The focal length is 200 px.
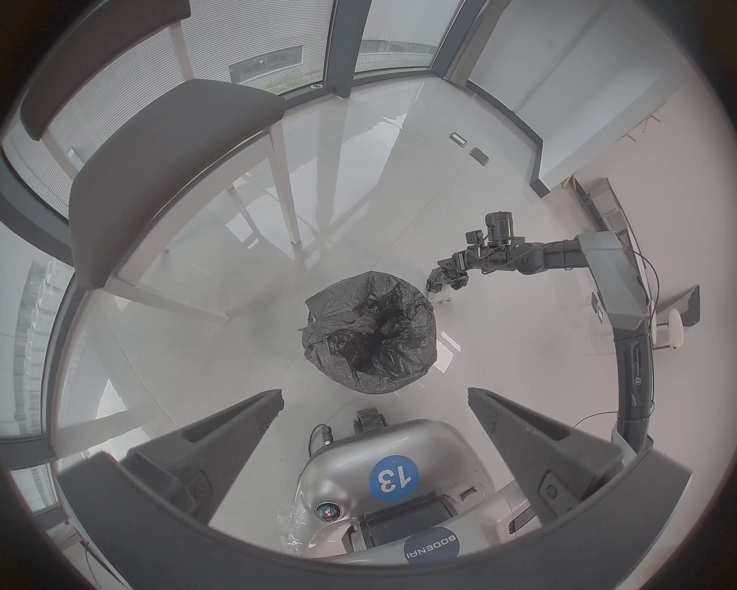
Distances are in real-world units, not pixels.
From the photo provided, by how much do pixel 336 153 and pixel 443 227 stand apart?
55.5 centimetres

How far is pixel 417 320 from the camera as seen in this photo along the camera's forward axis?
0.393 metres

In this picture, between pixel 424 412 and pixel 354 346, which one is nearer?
pixel 354 346

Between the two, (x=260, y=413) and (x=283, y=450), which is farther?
(x=283, y=450)

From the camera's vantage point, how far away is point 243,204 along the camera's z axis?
59.7 centimetres

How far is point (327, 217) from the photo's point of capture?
65.4cm

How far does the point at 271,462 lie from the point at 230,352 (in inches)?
13.81

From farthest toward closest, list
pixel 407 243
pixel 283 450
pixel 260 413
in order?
pixel 407 243 > pixel 283 450 > pixel 260 413

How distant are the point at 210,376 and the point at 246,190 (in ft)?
2.112

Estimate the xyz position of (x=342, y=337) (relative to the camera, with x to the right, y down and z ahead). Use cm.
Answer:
(-4.5, 7.5, 35.1)

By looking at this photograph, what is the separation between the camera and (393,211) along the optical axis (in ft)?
2.366

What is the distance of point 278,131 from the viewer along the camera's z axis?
244mm

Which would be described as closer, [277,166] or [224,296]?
[277,166]

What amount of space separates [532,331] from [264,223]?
47.62 inches

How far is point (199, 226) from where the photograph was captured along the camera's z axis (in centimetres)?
54.2

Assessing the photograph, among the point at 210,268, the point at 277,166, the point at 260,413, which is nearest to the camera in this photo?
the point at 260,413

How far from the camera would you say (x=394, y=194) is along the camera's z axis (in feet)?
2.437

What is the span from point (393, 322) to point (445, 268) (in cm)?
25.0

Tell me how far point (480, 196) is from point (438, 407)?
986 millimetres

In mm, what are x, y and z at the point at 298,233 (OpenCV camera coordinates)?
(-211, -188, 568)

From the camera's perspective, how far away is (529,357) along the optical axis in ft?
2.385

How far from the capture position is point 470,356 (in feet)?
2.157

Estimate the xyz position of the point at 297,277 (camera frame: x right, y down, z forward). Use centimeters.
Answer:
(-21.7, -5.5, 58.7)
